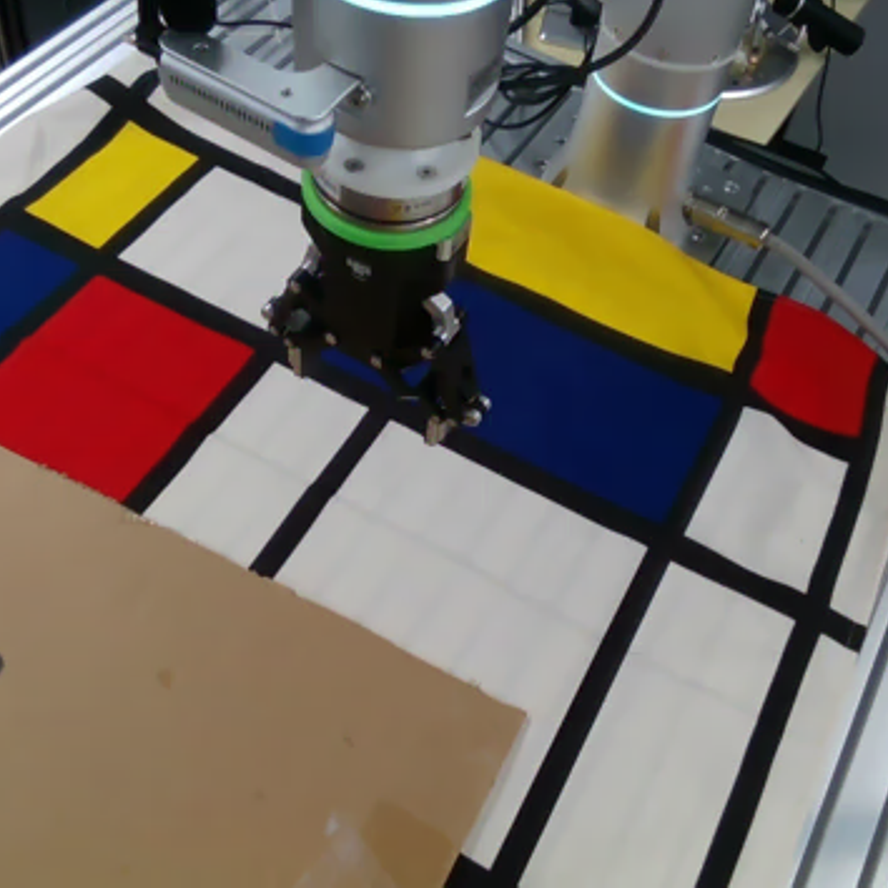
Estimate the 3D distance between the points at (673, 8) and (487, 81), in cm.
49.3
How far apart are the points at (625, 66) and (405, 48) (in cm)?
57.1
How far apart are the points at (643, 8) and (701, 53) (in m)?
0.06
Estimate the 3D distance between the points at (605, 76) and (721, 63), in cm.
10.2
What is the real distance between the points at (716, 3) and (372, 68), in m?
0.55
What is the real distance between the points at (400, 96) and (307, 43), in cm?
4.8
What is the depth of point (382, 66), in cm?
48.5
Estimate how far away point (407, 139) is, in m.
0.52
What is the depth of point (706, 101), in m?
1.02
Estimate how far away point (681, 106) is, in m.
1.01
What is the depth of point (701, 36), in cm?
95.5
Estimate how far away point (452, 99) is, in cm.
50.7
